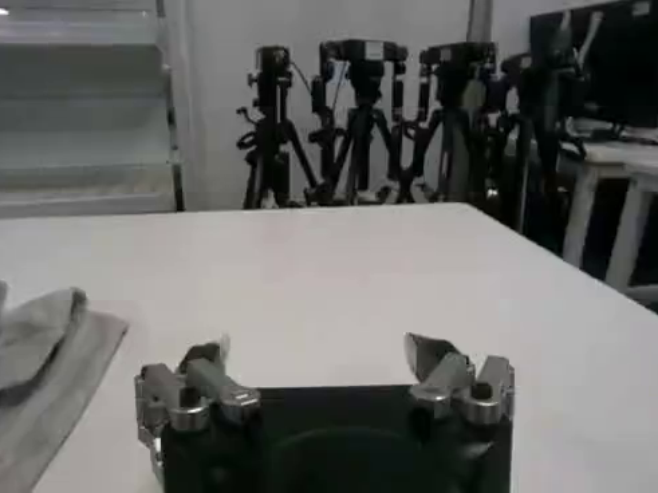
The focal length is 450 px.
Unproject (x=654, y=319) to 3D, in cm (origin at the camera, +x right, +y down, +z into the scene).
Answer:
(28.0, 6.3, 39.0)

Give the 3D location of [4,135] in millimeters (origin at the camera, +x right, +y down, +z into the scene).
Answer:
(-926, -315, 1223)

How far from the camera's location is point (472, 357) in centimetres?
33.3

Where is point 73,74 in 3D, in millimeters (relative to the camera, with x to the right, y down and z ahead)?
(-720, -483, 1217)

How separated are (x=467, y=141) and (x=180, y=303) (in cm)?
110.0

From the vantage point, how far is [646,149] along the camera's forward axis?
1395mm

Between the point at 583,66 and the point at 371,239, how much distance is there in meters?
1.318

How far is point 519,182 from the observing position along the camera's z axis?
1365 millimetres

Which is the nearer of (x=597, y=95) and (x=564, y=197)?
(x=564, y=197)

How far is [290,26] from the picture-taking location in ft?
4.985

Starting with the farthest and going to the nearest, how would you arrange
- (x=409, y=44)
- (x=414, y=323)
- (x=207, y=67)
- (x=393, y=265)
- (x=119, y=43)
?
(x=409, y=44) → (x=207, y=67) → (x=119, y=43) → (x=393, y=265) → (x=414, y=323)

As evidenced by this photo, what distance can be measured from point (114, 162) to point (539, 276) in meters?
1.249

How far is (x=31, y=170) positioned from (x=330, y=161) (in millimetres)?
864

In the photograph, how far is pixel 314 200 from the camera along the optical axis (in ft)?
4.048

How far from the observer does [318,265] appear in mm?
495

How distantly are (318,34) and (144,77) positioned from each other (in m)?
0.628

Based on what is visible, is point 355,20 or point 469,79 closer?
point 469,79

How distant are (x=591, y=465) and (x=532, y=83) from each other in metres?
1.351

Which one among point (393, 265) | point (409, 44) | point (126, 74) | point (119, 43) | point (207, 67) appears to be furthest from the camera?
point (409, 44)

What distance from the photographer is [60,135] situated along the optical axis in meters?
1.258

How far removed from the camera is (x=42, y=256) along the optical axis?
51.2 cm

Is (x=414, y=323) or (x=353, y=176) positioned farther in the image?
(x=353, y=176)

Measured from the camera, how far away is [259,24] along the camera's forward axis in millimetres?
1488
